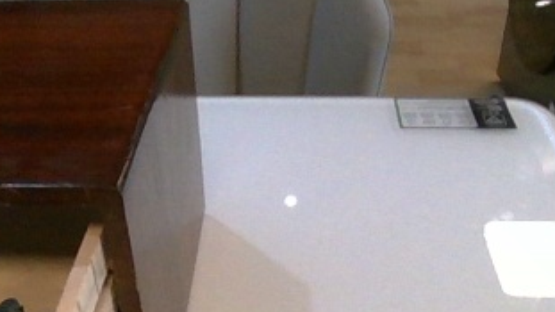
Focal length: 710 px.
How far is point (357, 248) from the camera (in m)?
0.651
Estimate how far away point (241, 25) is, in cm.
124.2
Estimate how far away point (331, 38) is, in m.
1.154
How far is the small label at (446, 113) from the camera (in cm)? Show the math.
Actual size ~ 13.3 cm
Endpoints: (399, 114), (509, 112)
Size in pixels = sqrt((509 - 399)**2 + (114 - 112)**2) = 110 px
Distance from the camera = focal length * actual size / size in pixels = 710 * 13.3 / 110 = 85.8 cm
